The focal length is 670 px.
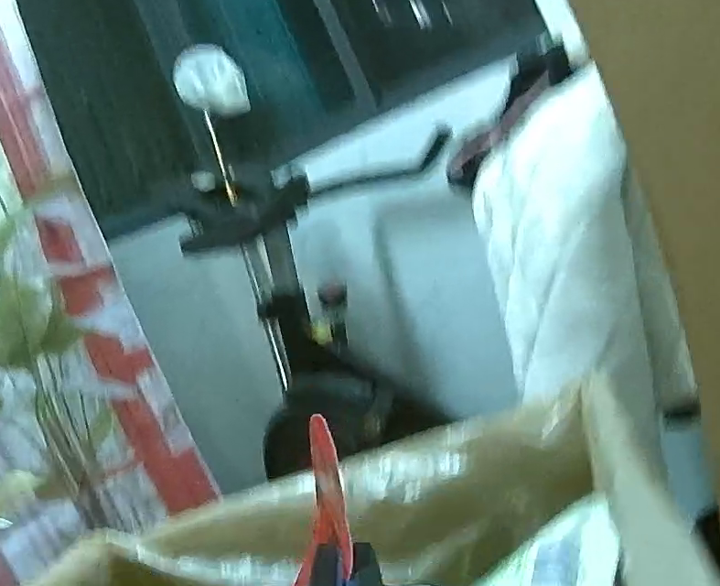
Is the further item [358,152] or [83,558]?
[358,152]

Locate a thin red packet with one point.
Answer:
(325, 482)

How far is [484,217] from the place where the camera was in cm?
82.2

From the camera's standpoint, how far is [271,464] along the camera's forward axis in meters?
1.410

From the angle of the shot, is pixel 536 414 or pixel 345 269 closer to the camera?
pixel 536 414

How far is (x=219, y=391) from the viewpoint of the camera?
5.086 feet

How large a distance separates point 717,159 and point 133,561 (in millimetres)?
450

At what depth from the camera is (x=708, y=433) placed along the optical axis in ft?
1.606

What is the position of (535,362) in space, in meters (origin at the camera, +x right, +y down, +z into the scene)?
(0.188, 0.071, 0.711)

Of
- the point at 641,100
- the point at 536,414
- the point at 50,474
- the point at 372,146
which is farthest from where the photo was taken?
the point at 372,146

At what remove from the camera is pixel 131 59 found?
172.2 cm

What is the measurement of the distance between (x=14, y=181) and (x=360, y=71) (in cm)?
79.0

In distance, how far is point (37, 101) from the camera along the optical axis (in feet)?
3.425

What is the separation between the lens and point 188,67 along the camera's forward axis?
5.351 feet

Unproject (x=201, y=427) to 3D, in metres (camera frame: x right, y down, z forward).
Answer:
(-0.362, 0.302, 1.511)

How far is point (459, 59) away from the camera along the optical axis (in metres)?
1.298

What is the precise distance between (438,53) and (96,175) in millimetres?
862

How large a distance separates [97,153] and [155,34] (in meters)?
0.418
